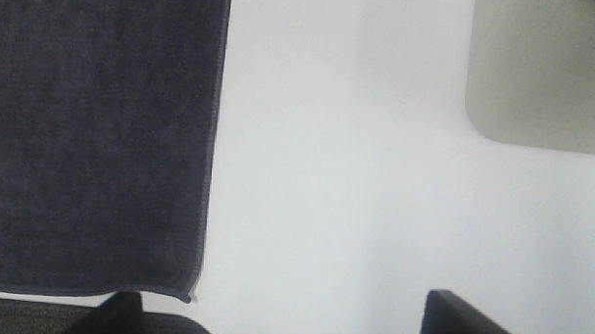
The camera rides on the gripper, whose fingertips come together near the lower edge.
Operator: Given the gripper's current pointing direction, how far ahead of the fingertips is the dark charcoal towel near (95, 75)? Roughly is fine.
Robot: 0.33 m
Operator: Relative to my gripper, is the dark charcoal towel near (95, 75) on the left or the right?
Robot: Left
